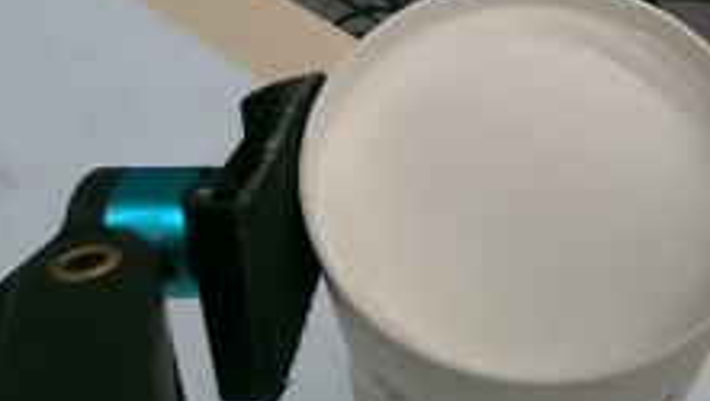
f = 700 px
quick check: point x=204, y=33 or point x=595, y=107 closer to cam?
point x=595, y=107

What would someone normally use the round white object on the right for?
It is a cup, normally used for holding drinks.

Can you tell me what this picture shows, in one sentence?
A black gripper finger with a shiny teal part presses against the side of a round white cup above a pale surface.

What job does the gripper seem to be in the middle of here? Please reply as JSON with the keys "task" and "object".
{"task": "gripping or touching an object", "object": "white cup"}

